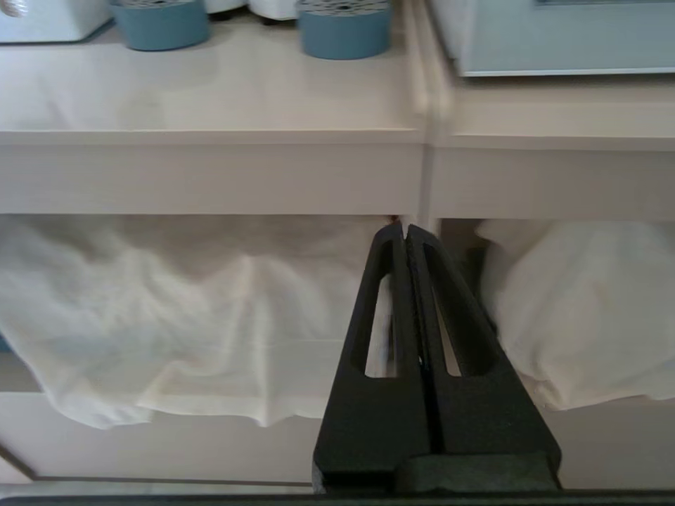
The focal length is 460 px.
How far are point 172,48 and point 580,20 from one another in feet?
1.608

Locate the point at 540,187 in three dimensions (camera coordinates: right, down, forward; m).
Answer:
(0.205, -0.067, 0.451)

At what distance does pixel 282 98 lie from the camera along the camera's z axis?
487 mm

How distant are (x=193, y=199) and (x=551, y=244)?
1.562 ft

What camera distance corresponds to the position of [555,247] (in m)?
0.631

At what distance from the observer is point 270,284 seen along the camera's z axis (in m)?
0.717

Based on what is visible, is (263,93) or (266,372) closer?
(263,93)

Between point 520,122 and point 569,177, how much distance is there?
74 millimetres

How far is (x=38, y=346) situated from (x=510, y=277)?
0.790 metres

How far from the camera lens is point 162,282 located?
2.403 feet

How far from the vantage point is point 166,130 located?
17.60 inches

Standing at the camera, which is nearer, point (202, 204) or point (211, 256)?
point (202, 204)

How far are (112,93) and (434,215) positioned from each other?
37.9cm

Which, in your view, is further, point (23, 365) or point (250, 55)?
point (23, 365)

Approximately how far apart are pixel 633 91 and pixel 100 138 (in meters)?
0.549

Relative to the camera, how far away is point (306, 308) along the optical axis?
0.739 metres

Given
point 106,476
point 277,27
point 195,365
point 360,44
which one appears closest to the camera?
point 360,44

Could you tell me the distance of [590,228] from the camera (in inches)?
23.73

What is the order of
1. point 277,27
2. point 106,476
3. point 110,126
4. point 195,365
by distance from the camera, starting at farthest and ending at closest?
point 106,476 → point 195,365 → point 277,27 → point 110,126

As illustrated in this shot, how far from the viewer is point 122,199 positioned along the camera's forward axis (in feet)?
1.664

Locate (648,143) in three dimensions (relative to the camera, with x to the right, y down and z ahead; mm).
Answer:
(289, -102, 407)

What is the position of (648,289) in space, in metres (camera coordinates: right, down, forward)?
(0.467, 0.055, 0.657)

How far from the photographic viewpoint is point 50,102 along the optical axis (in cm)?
50.9
